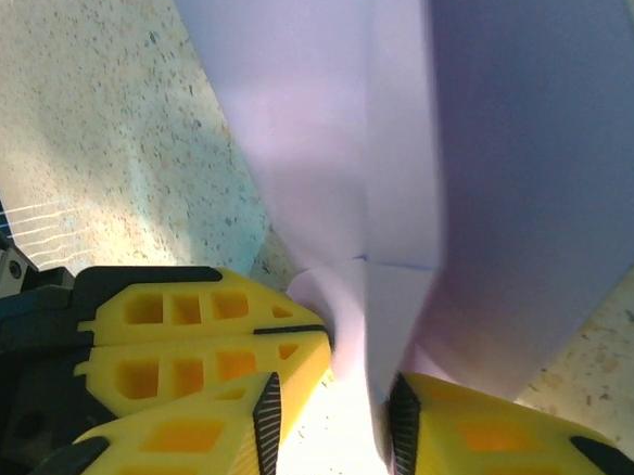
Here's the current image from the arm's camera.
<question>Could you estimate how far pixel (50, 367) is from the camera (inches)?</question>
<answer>4.1 inches</answer>
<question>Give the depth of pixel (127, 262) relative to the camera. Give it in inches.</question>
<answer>10.2 inches</answer>
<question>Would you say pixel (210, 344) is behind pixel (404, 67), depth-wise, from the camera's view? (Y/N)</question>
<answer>Y</answer>
